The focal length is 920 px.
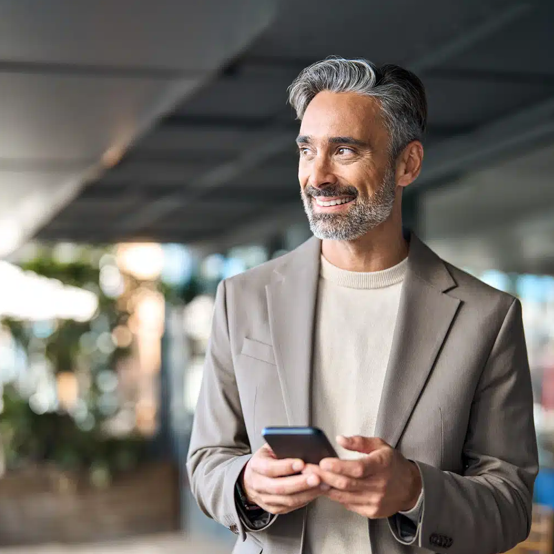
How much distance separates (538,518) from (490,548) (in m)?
2.97

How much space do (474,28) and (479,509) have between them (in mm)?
2061

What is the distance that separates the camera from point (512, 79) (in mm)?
3871

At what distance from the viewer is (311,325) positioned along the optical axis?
68.0 inches

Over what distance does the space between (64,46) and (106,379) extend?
6442mm

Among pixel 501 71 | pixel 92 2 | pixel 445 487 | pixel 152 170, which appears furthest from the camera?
pixel 152 170

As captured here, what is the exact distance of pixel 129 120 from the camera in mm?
4315

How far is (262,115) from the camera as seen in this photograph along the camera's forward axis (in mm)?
4462

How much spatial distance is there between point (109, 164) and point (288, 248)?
2377mm

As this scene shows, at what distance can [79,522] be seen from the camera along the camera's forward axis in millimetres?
8659

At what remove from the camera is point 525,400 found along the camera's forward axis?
169 cm

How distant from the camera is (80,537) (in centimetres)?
863

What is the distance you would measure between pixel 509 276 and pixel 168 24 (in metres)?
2.55

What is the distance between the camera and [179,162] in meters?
5.47

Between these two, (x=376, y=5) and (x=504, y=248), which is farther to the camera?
(x=504, y=248)

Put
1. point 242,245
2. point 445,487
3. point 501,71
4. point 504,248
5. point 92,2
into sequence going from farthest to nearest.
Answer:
1. point 242,245
2. point 504,248
3. point 501,71
4. point 92,2
5. point 445,487

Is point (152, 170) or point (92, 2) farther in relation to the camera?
point (152, 170)

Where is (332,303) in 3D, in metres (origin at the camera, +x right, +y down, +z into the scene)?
(0.11, 0.05, 1.78)

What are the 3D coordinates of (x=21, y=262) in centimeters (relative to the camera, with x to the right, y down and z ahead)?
(-252, -14, 910)

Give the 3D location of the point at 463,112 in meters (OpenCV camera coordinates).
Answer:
(0.90, -0.79, 4.44)

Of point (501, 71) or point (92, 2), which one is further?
point (501, 71)

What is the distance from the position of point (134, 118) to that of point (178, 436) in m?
6.16

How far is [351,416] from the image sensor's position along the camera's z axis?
167 centimetres
